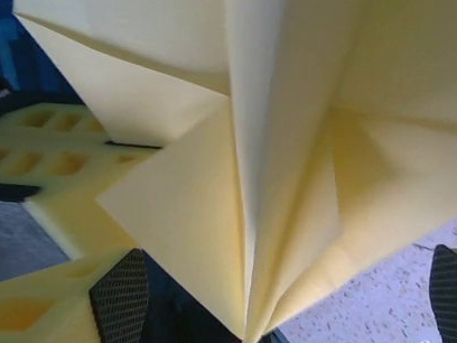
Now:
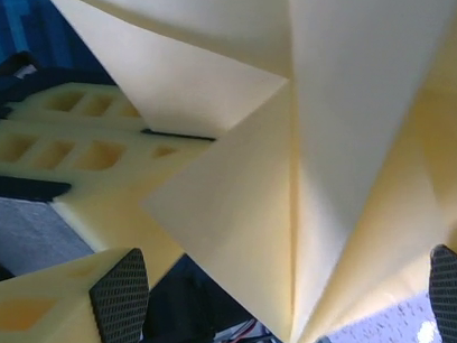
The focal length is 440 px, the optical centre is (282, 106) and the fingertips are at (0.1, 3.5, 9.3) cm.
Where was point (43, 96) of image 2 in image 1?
[16, 115]
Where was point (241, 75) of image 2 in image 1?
[187, 93]
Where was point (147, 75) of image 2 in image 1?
[110, 94]
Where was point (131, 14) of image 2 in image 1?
[97, 42]
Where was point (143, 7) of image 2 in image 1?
[107, 37]
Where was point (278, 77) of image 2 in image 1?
[218, 95]
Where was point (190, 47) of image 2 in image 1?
[146, 70]
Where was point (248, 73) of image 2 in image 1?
[193, 91]
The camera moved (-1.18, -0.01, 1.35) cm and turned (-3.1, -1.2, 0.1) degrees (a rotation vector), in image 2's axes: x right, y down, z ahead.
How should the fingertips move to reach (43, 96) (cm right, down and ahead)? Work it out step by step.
Match in image 1: (16, 115)
Lens distortion: small
With the camera's turn undone = (16, 115) rotated by (3.1, 1.2, -0.1) degrees = (28, 92)
Disparity in x = 28 - 43 = -15 px
Pixels from centre = 28 - 282 = -254 px
Depth = (focal length · move right - pixels from centre · move ahead) / disparity = (440 · (-1.18) - (-254) · 1.35) / (-15) = (-519.2 - (-342.9)) / (-15) = -176.3 / (-15) = 11.8 cm
Right of the camera = (x - centre x) · depth / focal length = (43 - 282) · 11.8 / 440 = -6.4 cm
Down from the camera = (y - centre y) · depth / focal length = (96 - 106) · 11.8 / 440 = -0.3 cm
From the fingertips = (right, down, depth) - fingertips = (-6.4, -0.3, 11.8) - (0.1, 3.5, 9.3) = (-6.5, -3.8, 2.5) cm
Would the fingertips close on that exact spot? no
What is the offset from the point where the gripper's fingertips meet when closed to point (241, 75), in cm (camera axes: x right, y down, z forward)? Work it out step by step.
Match in image 1: (187, 93)
Lens distortion: small
With the camera's turn undone = (187, 93) rotated by (3.1, 1.2, -0.1) degrees = (196, 69)
Disparity in x = 196 - 241 = -45 px
Pixels from centre = 196 - 282 = -86 px
Depth = (focal length · move right - pixels from centre · move ahead) / disparity = (440 · (-1.18) - (-86) · 1.35) / (-45) = (-519.2 - (-116.1)) / (-45) = -403.1 / (-45) = 9.0 cm
Right of the camera = (x - centre x) · depth / focal length = (241 - 282) · 9.0 / 440 = -0.8 cm
Down from the camera = (y - centre y) · depth / focal length = (75 - 106) · 9.0 / 440 = -0.6 cm
From the fingertips = (right, down, depth) - fingertips = (-0.8, -0.6, 9.0) - (0.1, 3.5, 9.3) = (-0.9, -4.1, -0.3) cm
Would the fingertips close on that exact spot? no
